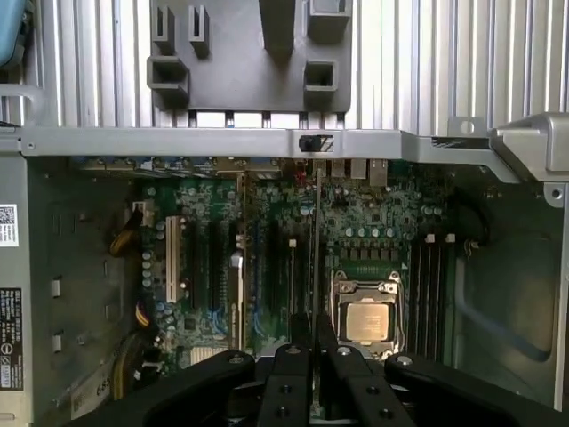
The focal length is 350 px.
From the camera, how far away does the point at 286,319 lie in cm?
36.2

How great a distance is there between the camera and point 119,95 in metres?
0.369

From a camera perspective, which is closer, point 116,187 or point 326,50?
point 116,187

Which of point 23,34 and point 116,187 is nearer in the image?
point 116,187

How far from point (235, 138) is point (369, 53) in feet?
0.790

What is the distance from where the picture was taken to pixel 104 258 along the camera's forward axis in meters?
0.299

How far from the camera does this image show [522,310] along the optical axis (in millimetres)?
259

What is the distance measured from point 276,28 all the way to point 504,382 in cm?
35.6

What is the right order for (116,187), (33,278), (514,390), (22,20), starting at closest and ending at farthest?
(33,278) < (514,390) < (116,187) < (22,20)

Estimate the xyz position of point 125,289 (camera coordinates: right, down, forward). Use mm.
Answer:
(-153, 70, 337)

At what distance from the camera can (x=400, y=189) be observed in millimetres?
356

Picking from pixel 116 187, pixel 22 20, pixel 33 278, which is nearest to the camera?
pixel 33 278

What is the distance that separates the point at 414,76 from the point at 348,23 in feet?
0.293

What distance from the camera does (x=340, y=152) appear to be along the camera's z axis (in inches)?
8.03

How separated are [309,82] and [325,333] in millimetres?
287

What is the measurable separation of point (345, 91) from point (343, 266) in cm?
18.3

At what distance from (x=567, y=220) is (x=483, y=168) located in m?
0.056

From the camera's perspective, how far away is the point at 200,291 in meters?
0.359

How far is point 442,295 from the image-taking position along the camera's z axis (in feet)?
1.179

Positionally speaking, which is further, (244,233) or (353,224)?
(353,224)

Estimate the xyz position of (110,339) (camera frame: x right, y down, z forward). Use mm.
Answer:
(-155, 109, 310)

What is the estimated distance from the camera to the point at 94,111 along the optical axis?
1.212 feet

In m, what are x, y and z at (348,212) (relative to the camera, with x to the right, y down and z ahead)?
(0.066, -0.005, 0.357)
